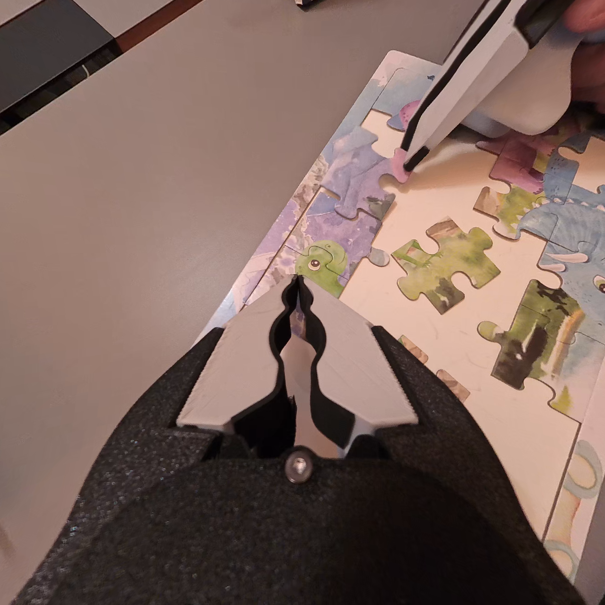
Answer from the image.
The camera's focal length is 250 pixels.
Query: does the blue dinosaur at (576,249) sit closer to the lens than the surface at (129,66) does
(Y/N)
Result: Y
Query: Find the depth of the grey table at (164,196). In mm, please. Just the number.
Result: 178
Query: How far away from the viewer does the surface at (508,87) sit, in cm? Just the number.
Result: 12.7
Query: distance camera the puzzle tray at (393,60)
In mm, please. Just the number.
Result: 197
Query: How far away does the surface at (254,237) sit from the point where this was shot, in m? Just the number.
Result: 0.167
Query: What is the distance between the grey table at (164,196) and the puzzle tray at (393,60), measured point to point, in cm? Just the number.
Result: 20.3
